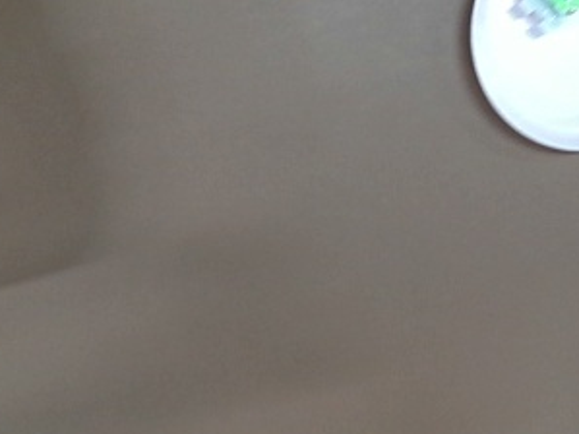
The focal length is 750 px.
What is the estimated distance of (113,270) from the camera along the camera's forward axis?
24.37 inches

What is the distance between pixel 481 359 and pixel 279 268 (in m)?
0.191

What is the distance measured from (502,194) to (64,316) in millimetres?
375

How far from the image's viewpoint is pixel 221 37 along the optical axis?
59.1cm

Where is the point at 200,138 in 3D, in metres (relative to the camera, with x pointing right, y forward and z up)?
(-0.070, 0.603, 0.061)

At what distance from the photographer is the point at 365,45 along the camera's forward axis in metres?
0.592

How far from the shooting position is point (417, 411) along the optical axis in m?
0.641

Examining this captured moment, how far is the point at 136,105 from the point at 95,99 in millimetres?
32

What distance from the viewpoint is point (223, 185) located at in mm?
609

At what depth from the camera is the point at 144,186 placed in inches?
23.96

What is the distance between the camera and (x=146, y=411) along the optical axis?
63.9cm

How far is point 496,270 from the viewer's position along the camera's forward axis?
62.2 cm

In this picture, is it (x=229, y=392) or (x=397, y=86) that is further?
(x=229, y=392)

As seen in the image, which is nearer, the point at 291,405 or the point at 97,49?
the point at 97,49

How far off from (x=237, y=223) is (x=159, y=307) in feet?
0.315

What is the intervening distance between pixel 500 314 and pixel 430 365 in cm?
7.3

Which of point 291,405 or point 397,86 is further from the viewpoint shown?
point 291,405

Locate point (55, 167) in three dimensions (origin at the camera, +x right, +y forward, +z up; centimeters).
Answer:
(-18.5, 60.5, 3.8)

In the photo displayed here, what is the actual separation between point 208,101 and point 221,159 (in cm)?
4.6

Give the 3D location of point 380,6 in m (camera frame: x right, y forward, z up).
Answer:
(0.070, 0.588, 0.160)

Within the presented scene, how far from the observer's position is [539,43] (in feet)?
1.939
